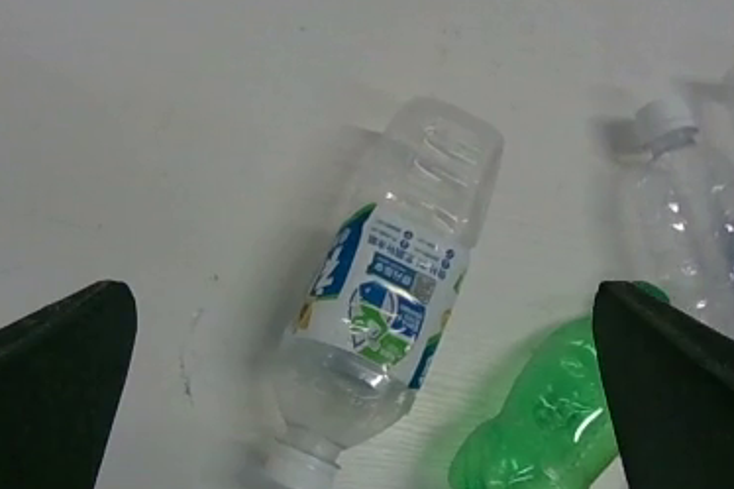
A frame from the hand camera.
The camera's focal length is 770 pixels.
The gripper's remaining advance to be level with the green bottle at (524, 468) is 4.6 cm.
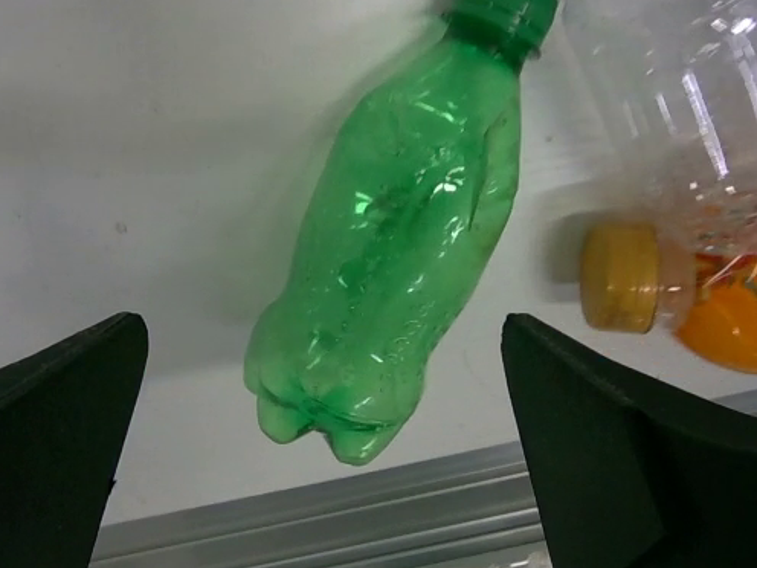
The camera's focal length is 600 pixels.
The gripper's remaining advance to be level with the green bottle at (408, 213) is 4.1 cm.
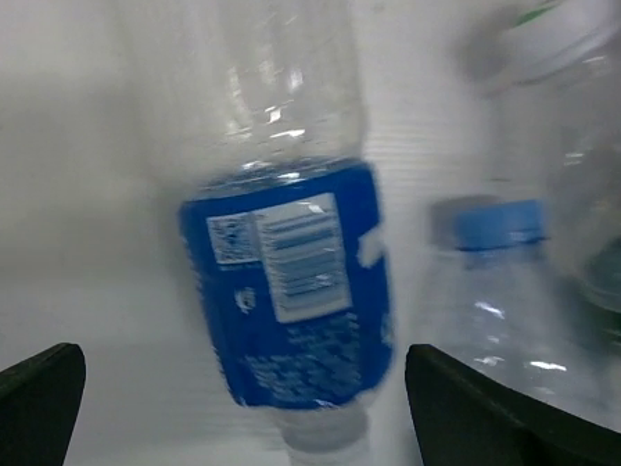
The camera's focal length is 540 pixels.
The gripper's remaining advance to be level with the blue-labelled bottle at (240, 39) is 10.4 cm.
